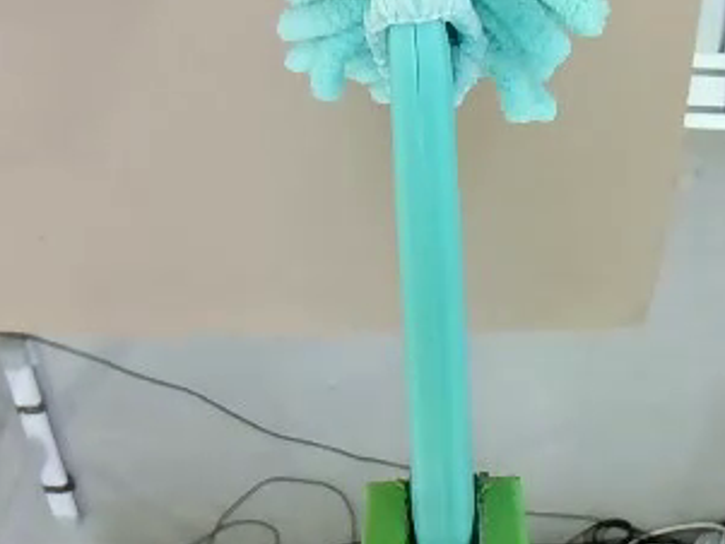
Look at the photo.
**Question:** Depth to point (403, 410), please. In metres, please.
**Answer:** 1.71 metres

**Question:** Not the pixel distance, the real one: how far is point (10, 432) from point (102, 155), in metres?
**Answer:** 1.50 metres

**Question:** Camera-to-point (10, 432) range, in metres?
**Answer:** 1.78 metres

**Question:** Which object has the greater depth, point (480, 355) or point (102, 155)?
**Answer:** Point (480, 355)

